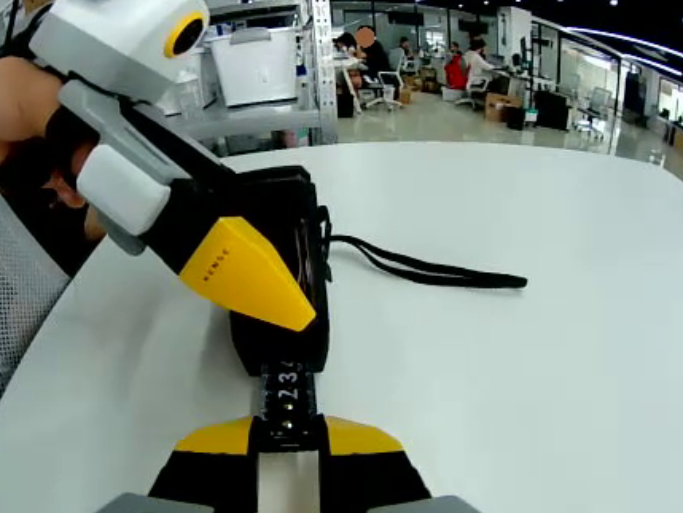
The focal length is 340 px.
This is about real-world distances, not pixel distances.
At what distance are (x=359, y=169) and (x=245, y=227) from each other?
0.281 m

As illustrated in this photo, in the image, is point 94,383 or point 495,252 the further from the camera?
point 495,252

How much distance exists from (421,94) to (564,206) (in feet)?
17.475

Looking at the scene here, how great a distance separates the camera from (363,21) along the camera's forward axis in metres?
4.628

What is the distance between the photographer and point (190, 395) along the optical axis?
14.5cm

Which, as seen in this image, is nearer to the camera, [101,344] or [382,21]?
[101,344]

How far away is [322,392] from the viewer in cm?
15.2

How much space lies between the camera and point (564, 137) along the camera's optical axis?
3.636 meters

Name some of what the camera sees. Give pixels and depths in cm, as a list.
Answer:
- blade [282, 387]: 12.7 cm

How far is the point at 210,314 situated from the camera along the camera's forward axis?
19.4 cm

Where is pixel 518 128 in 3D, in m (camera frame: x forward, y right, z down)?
(3.733, 2.353, -1.638)

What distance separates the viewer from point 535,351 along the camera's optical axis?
0.166m

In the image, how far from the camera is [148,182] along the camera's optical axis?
0.109 metres

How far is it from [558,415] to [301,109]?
968 millimetres

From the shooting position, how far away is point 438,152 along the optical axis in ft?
1.461

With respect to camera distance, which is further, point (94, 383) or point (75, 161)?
point (94, 383)

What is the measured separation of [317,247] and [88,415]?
0.151 metres

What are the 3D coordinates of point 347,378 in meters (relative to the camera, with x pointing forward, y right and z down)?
(0.159, 0.004, 0.060)
